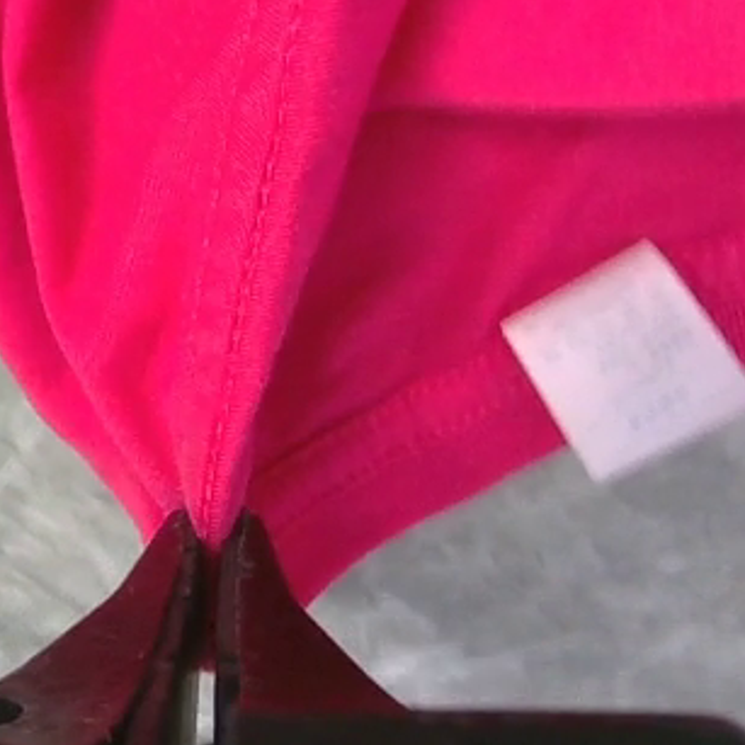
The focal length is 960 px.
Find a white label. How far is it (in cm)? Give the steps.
Pixel: (637, 374)
Opposite edges: (581, 280), (680, 444)
Span in the image = sqrt((680 - 581)^2 + (444 - 280)^2) = 192 px
True span: about 3.0 cm
Distance from the camera = focal length * true span / span in the image = 960 * 3.0 / 192 = 15.0 cm
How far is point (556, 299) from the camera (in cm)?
14.7
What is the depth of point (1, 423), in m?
0.179
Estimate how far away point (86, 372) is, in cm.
15.2
